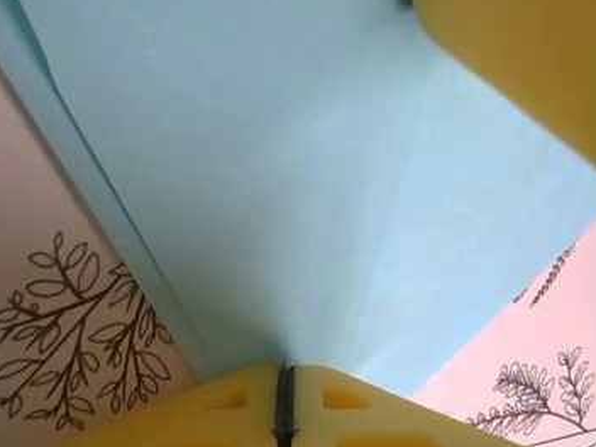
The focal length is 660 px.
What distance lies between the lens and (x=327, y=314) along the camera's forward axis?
9.8cm

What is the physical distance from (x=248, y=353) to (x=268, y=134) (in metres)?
0.03

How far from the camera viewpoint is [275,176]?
85mm

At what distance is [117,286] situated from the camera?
78 mm

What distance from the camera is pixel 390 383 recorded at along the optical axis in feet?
0.36

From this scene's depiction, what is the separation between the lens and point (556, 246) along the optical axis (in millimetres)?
125

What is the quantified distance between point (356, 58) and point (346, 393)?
0.04m

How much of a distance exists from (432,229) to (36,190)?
0.199 ft

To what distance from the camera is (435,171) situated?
0.333ft

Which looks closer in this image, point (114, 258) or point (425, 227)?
point (114, 258)

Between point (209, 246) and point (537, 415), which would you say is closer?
point (209, 246)

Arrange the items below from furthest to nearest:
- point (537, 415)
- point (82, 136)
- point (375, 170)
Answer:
1. point (537, 415)
2. point (375, 170)
3. point (82, 136)

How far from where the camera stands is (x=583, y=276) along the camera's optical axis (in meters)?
0.13

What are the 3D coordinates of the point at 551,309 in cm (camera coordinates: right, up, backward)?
(4.9, -1.6, -13.1)

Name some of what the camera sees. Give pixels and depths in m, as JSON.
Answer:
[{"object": "paper sheet", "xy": [231, 53], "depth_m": 0.076}]

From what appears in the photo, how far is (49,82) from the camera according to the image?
0.216ft

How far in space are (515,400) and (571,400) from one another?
0.065 feet

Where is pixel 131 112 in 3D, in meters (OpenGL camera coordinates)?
(-0.018, 0.012, -0.072)
